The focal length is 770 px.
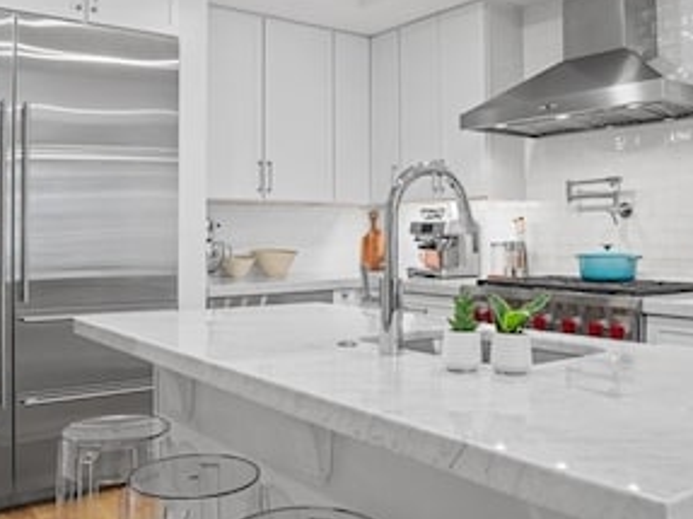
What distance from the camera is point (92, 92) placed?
350 cm

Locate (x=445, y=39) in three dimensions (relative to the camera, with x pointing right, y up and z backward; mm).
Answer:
(579, 1299, -4496)

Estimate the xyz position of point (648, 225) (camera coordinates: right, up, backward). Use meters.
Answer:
(1.51, 0.17, -3.89)

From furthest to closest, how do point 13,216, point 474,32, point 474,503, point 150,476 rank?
point 474,32
point 13,216
point 150,476
point 474,503

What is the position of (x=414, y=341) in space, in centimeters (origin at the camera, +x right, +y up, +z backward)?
(19, -23, -215)

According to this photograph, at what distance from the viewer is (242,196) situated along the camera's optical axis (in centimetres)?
446

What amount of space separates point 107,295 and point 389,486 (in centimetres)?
228

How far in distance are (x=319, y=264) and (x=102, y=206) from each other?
202 cm

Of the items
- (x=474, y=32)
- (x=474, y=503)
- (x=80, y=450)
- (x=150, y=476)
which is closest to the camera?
(x=474, y=503)

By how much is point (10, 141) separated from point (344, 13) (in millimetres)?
2139

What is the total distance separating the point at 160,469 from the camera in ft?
6.52

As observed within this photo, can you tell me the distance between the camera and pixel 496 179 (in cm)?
429

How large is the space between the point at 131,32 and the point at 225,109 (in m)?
0.87

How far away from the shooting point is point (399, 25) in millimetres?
4801

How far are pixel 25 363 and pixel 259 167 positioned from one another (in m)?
1.78

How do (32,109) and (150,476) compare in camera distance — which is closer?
(150,476)

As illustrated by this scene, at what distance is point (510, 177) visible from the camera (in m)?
4.37

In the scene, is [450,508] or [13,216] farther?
[13,216]

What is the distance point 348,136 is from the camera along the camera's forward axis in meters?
4.95

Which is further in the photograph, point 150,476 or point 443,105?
point 443,105

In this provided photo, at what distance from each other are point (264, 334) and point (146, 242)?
1.70m

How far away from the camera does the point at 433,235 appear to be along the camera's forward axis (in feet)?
15.2

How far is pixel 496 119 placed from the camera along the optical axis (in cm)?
391
